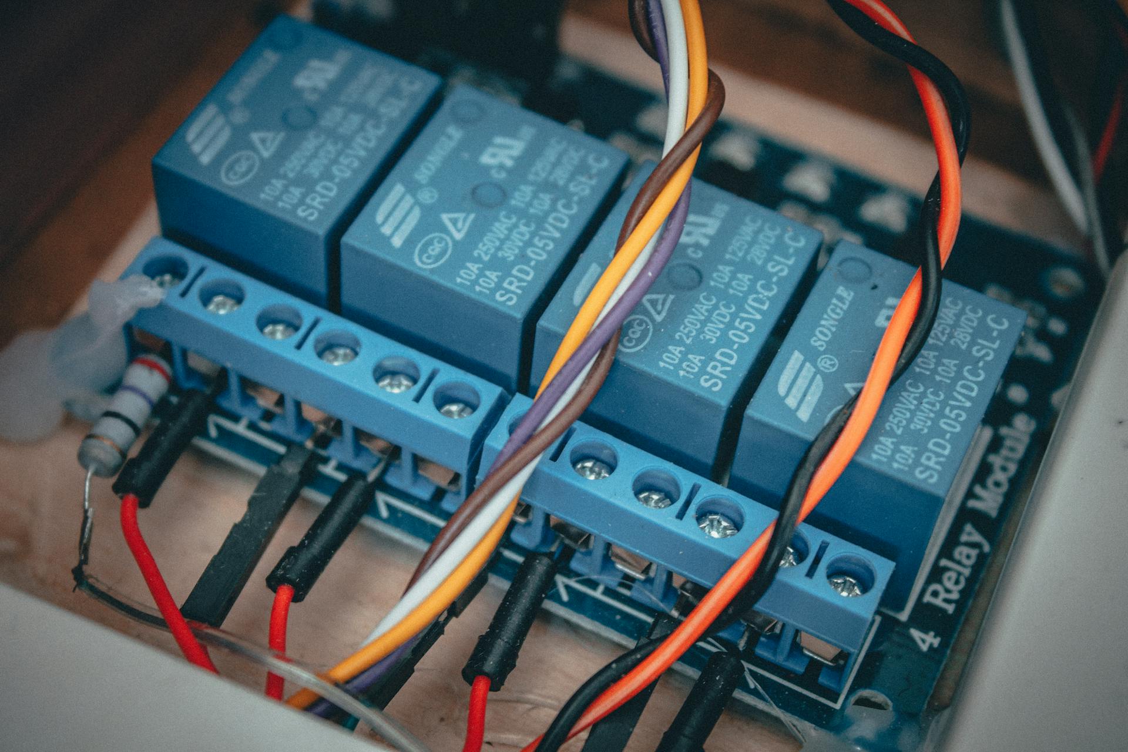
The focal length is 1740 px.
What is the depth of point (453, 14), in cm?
14.5
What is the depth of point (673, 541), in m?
0.114
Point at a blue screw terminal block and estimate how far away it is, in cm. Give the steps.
Position in the image: (685, 537)
Edge pixels: (485, 445), (871, 621)
Size in the image = √((871 - 485)² + (621 - 445)²) = 424 px
True size ≈ 2.8 cm
Depth = focal length · true size / size in the image = 1740 · 2.8 / 424 = 11.5 cm
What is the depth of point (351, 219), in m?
0.124
